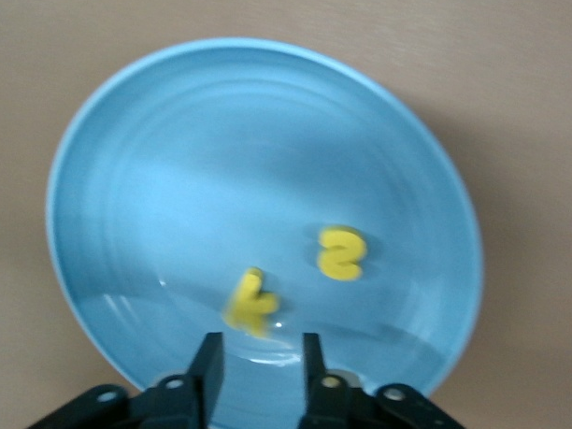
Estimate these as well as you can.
Give me the range from the camera to pixel (531, 289). In mm, please. Roughly is fine.
=> 166
What depth would a depth sensor at the camera report for pixel (68, 164), in mm? Roughly is fine.
=> 160
Estimate how far from the lens pixel (376, 382) is. In mm, please. Roughly is fine.
=> 177
what is distance of pixel (417, 3) to the camera
In mm, please. Roughly is fine.
=> 137
Say the depth of pixel (114, 25). In mm, please. Roughly is fine.
=> 160
How far is pixel (112, 402) from me, looking through this camera, in mm? Roughly is fine.
=> 105
